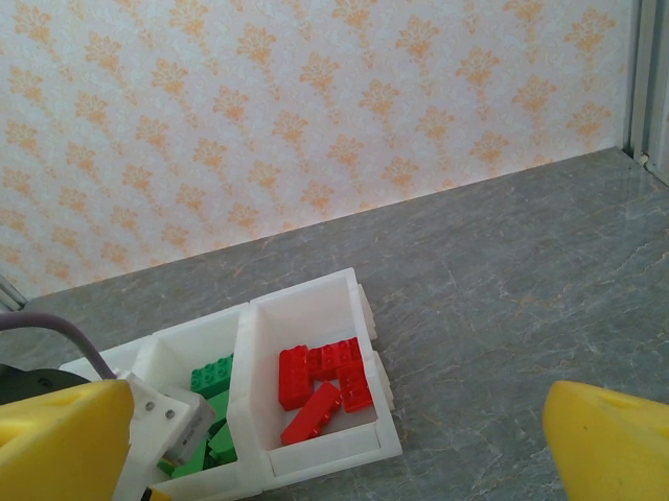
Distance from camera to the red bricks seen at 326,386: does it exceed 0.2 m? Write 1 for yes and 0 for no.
1
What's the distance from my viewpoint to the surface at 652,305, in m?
Depth: 0.375 m.
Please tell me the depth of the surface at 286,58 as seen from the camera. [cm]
57.4 cm or so.
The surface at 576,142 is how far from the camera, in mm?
Estimated at 617 mm.
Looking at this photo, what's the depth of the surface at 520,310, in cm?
Its depth is about 41.8 cm.
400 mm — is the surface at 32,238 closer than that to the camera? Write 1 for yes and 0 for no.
0
